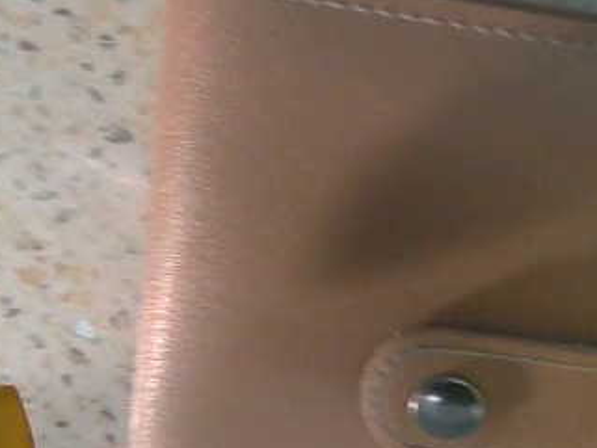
Q1. Are the camera and point (x=231, y=170) separated by more than 5.3 centimetres?
(A) No (B) Yes
A1. (B) Yes

Q2. How far does point (x=10, y=368) lie from the point of view of this shot?
(A) 14.6 centimetres (B) 25.1 centimetres
A2. (A) 14.6 centimetres

Q3. Checking: how far is point (x=393, y=406) from point (x=231, y=170)?
(A) 6.1 centimetres (B) 14.8 centimetres (C) 9.5 centimetres (D) 3.9 centimetres
A3. (D) 3.9 centimetres

